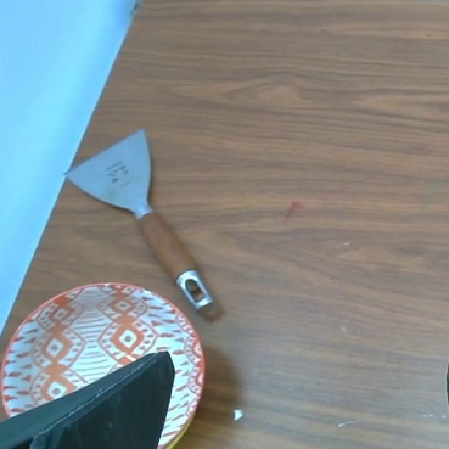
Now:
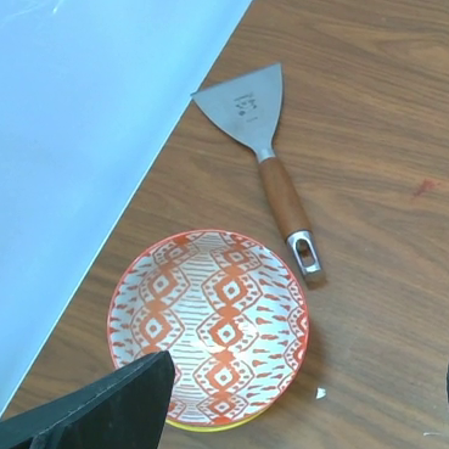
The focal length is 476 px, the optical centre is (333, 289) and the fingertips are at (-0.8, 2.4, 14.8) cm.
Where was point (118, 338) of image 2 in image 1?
[16, 405]
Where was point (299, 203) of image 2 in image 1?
[183, 248]
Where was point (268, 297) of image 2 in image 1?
[163, 336]
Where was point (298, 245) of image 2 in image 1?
[189, 285]
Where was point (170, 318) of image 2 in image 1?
[73, 377]
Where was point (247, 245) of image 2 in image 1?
[128, 291]
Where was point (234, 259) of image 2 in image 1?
[122, 309]
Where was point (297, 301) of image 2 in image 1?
[187, 331]
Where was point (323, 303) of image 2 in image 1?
[223, 332]
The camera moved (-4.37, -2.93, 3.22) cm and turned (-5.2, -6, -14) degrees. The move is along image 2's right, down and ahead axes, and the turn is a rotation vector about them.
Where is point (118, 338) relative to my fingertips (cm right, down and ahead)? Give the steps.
Same point in image 1: (16, 405)
Lens distortion: small
With the camera's turn undone = (16, 405) rotated by (5.2, 6, 14) degrees = (74, 287)
Disparity in y = 287 − 338 = -51 px
Pixels from centre = 287 − 289 = -2 px
Depth = (focal length × move down − pixels from centre × move ahead) / disparity = (476 × (-2.93) − (-2) × 3.22) / (-51) = (-1394.68 − (-6.44)) / (-51) = -1388.24 / (-51) = 27.2 cm
Right of the camera ≈ -12.4 cm
Down from the camera ≈ 2.8 cm
Offset = (right, down, depth) − fingertips = (-12.4, 2.8, 27.2) − (-0.8, 2.4, 14.8) = (-11.6, 0.4, 12.4) cm
If I closed now, would that point be between the fingertips? no
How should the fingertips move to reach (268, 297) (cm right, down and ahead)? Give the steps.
Same point in image 1: (163, 336)
Lens distortion: small
With the camera's turn undone = (163, 336) rotated by (5.2, 6, 14) degrees = (216, 257)
Disparity in x = 216 − 268 = -52 px
Pixels from centre = 216 − 333 = -117 px
Depth = (focal length × move right − pixels from centre × move ahead) / disparity = (476 × (-4.37) − (-117) × 3.22) / (-52) = (-2080.12 − (-376.74)) / (-52) = -1703.38 / (-52) = 32.8 cm
Right of the camera = (x − centre x) × depth / focal length = (268 − 333) × 32.8 / 476 = -4.5 cm
Down from the camera = (y − centre y) × depth / focal length = (297 − 289) × 32.8 / 476 = 0.6 cm
Offset = (right, down, depth) − fingertips = (-4.5, 0.6, 32.8) − (-0.8, 2.4, 14.8) = (-3.7, -1.8, 18.0) cm
If I closed now, would that point be between the fingertips? no
